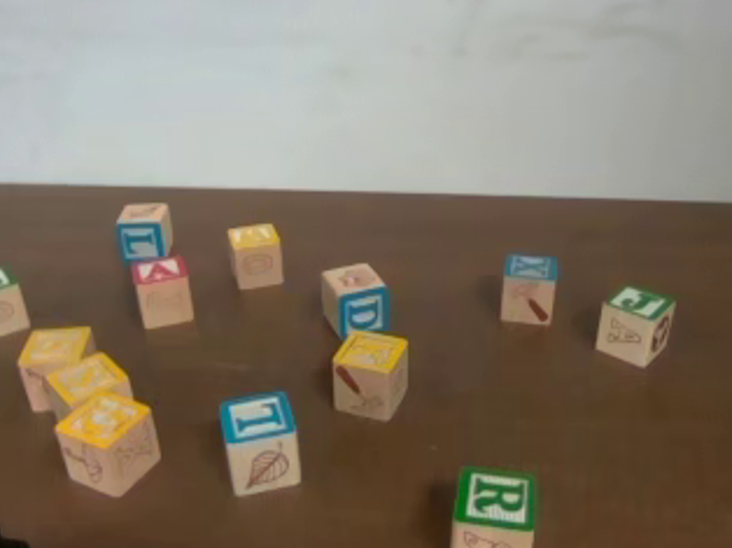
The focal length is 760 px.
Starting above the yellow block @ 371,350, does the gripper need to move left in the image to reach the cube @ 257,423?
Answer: yes
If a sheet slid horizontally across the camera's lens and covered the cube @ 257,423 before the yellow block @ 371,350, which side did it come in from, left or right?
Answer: left
